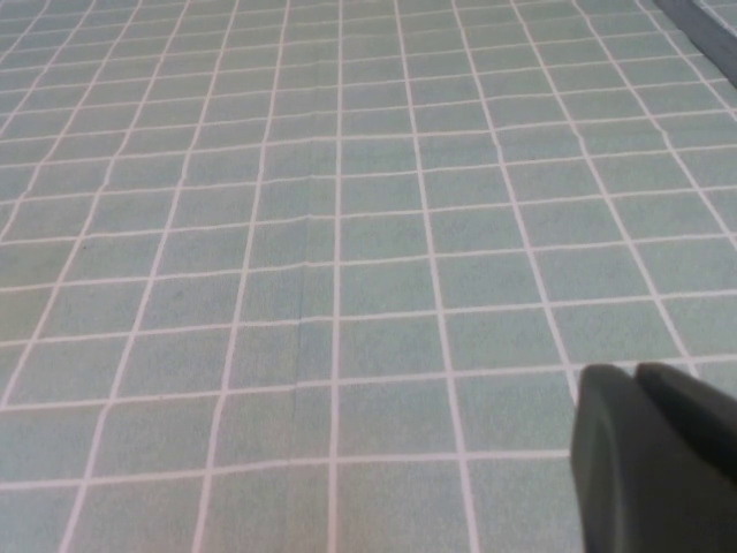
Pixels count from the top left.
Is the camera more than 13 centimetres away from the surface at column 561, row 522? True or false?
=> True
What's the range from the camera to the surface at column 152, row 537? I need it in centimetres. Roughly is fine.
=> 28 centimetres
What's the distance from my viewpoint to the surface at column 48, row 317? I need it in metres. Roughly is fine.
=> 0.39 metres
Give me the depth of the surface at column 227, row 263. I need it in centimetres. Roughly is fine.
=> 42 centimetres
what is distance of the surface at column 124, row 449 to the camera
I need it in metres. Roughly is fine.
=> 0.31 metres
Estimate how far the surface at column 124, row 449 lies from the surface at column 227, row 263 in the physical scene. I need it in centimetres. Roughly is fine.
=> 14 centimetres
